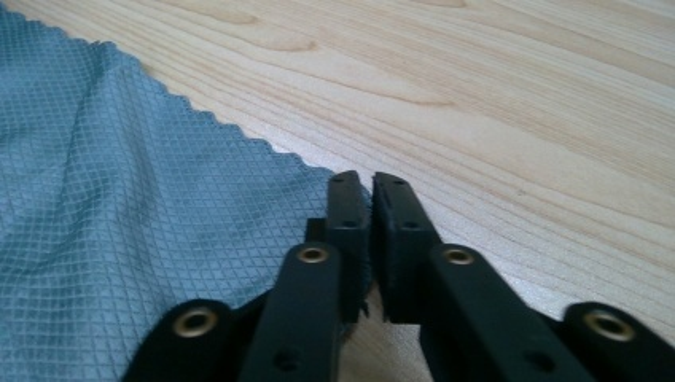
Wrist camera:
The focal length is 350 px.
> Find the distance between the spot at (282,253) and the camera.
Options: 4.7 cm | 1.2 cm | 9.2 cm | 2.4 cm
9.2 cm
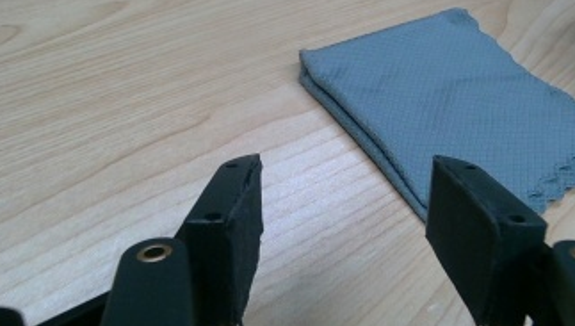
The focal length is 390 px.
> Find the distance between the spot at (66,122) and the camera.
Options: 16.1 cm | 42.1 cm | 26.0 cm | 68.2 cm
16.1 cm
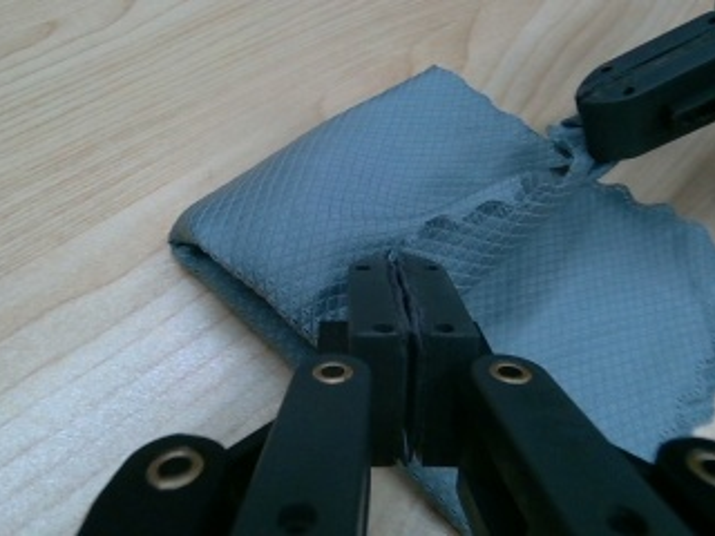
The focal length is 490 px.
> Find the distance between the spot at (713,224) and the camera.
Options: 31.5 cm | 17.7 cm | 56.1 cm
17.7 cm
